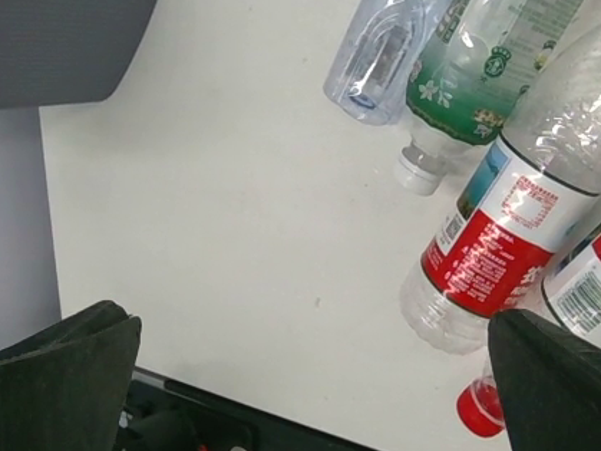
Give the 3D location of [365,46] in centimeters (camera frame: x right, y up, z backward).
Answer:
(4.0, 10.8, -37.7)

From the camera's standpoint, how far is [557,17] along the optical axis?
0.311m

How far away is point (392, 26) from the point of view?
1.195 ft

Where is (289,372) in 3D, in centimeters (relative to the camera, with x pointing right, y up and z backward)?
(-0.9, -12.7, -53.2)

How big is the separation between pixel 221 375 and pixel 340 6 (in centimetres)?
35.0

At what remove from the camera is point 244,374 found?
0.571 metres

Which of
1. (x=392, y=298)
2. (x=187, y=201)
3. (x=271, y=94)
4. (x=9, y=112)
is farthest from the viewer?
(x=9, y=112)

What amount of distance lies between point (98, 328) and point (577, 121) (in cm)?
26.2

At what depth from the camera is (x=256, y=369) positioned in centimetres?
56.0

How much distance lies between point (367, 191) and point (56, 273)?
1.594 ft

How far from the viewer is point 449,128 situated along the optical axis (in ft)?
1.112

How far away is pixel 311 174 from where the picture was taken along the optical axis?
482 millimetres

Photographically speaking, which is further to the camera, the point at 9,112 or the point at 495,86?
the point at 9,112

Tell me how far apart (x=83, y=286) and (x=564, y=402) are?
703 millimetres

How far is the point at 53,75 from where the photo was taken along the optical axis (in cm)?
55.7

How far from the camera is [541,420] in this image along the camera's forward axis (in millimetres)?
112

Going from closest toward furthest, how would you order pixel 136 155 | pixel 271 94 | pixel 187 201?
pixel 271 94, pixel 187 201, pixel 136 155

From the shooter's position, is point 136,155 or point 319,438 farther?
point 136,155

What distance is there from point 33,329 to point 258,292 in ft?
1.375

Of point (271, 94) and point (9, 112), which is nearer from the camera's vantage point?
point (271, 94)

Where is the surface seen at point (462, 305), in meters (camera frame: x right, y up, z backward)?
(0.092, -0.045, -0.346)

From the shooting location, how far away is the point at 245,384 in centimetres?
57.1

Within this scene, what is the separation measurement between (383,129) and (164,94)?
0.806 feet
